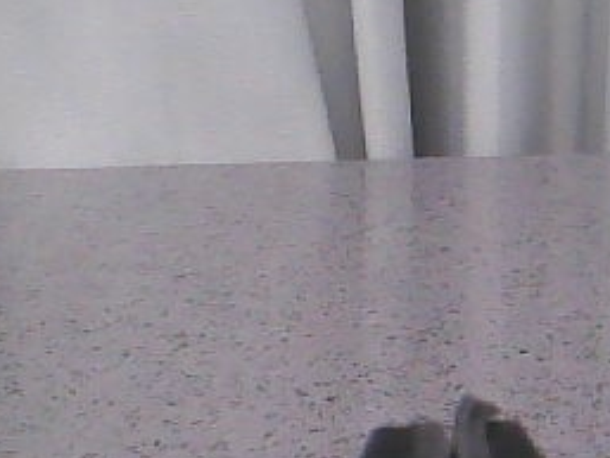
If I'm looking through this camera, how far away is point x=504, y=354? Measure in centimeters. 40.0 centimeters or so.
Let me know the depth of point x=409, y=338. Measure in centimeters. Maybe 41.9 centimeters.
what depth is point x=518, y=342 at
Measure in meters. Estimated at 0.408 meters.
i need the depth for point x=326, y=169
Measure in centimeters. It's 64.8 centimeters away.
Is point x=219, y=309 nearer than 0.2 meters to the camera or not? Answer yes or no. no
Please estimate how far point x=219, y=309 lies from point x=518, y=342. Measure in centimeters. 12.0 centimeters or so.
